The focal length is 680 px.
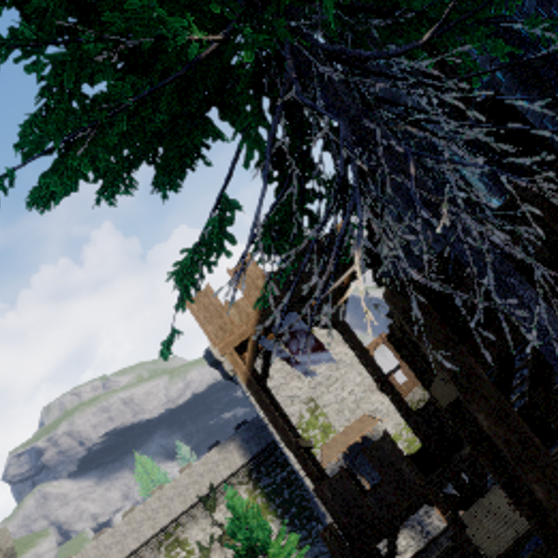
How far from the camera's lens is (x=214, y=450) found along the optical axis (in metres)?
61.4

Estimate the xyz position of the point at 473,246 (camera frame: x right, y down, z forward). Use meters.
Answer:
(1.50, -0.27, 5.11)

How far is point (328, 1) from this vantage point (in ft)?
12.5

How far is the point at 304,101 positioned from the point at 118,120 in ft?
3.78

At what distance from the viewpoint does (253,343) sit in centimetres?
2538

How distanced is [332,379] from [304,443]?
33.8m

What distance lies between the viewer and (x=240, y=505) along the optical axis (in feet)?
135

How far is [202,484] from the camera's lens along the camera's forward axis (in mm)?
60941

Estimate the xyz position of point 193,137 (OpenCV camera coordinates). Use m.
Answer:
(-0.80, -1.41, 6.65)

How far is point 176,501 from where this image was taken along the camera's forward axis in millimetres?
60967

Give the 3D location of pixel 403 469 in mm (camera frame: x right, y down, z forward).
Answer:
(4267, 6125, 23545)

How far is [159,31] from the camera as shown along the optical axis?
3.93 metres

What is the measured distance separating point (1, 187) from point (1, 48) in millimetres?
831

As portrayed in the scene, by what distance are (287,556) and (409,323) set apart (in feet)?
113

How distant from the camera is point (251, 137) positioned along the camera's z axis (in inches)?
225

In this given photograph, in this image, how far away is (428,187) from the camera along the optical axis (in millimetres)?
5234
